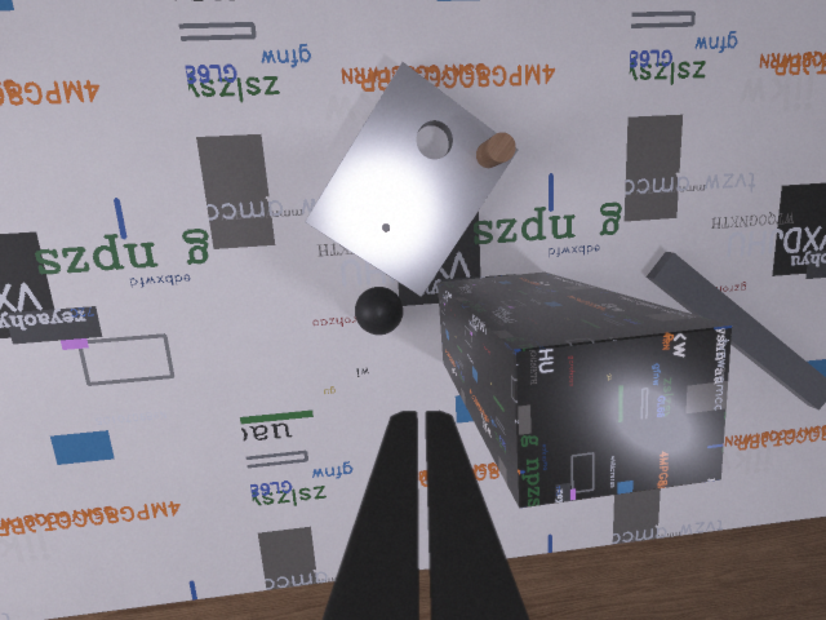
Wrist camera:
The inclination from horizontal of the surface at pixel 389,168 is 0 degrees.
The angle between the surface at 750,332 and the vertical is 90 degrees.
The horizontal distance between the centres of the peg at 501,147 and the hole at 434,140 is 0.04 m.
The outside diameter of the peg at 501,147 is 0.02 m.
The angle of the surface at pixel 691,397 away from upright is 90 degrees.
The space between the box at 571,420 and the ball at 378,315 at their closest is 0.03 m.
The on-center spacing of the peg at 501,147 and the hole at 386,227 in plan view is 0.10 m.
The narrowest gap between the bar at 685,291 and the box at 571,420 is 0.10 m.
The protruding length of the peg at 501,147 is 0.04 m.
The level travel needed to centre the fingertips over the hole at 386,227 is 0.04 m.
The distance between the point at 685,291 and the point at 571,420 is 0.28 m.
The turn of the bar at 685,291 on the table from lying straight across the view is 35 degrees.
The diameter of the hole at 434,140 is 0.03 m.
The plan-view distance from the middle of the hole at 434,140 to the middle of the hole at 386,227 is 0.08 m.
